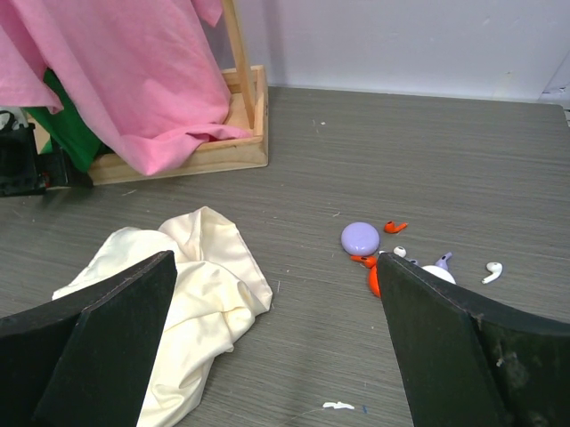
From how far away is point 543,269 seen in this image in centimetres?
41.5

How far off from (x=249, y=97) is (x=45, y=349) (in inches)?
22.57

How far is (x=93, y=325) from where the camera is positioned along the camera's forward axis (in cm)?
8.5

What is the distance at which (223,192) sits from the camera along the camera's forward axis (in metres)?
0.55

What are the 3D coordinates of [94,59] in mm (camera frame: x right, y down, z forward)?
(-249, -213, 465)

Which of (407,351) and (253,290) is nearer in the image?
(407,351)

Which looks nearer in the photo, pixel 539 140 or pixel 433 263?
pixel 433 263

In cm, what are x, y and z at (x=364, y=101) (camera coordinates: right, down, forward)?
(15.9, -21.8, 65.6)

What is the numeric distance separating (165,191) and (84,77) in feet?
0.67

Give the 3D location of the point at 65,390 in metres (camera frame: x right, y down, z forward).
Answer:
(-0.046, 0.037, 0.075)

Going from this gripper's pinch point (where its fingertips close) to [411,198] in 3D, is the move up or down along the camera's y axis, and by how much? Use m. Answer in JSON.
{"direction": "up", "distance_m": 0.045}

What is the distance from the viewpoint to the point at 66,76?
40.2 cm

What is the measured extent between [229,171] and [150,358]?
0.48m

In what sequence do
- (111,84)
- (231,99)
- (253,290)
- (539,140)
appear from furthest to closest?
(231,99) > (539,140) > (111,84) > (253,290)

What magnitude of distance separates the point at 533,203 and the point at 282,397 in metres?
0.42

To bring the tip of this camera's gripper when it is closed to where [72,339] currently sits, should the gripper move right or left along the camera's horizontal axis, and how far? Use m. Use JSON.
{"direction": "left", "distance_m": 0.044}

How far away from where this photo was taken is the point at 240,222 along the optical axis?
513 millimetres

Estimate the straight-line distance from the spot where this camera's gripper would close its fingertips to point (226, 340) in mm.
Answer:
261

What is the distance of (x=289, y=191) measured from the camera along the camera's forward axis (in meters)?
0.54

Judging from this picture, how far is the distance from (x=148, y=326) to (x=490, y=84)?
0.71m

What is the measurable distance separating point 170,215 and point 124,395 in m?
0.46

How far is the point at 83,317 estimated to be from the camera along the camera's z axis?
81 mm

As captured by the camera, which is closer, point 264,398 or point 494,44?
point 264,398

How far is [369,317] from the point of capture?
40.6cm

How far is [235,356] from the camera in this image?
39.6cm

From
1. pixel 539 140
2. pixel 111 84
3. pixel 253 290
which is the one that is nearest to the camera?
pixel 253 290

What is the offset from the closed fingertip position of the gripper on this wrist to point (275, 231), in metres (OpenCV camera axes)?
(-0.004, 0.002, 0.347)
